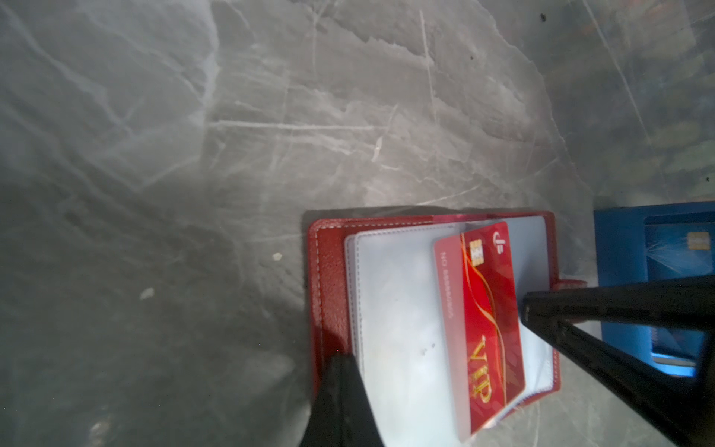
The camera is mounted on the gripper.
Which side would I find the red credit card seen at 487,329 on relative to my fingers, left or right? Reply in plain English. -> The lateral correction needed for the red credit card seen at 487,329 is to the right.
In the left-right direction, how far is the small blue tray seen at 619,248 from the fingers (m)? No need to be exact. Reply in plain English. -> For the fingers to line up with the small blue tray seen at 619,248, the hand should shift 0.20m to the right.
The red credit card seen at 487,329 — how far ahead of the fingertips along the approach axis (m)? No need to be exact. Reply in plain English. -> Moving straight along its axis, the tool tip reaches the level of the red credit card seen at 487,329 after 0.02m.
